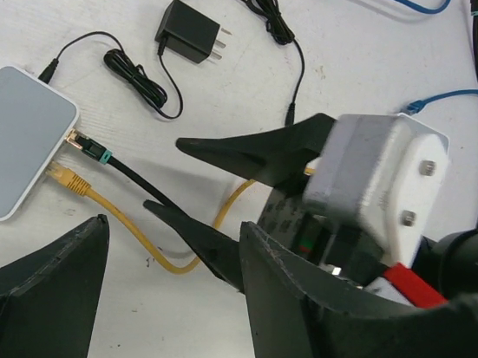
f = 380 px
(1) Compared to 31 millimeters, is the black adapter at (x=188, y=29) wider?
Solution: yes
(2) What depth does the camera see the black adapter at (x=188, y=29) at in mm?
Solution: around 332 millimeters
